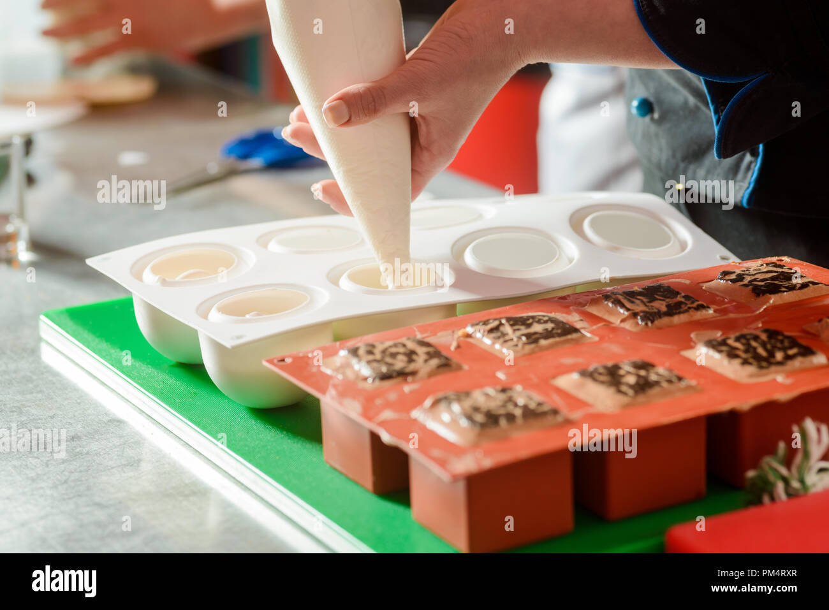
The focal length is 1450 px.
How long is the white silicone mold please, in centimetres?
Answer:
That's around 28.0 centimeters.
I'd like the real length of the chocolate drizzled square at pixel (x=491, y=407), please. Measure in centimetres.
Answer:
around 5.3 centimeters
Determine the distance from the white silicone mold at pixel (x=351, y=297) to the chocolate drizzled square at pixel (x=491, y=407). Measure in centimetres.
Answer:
14.2 centimeters
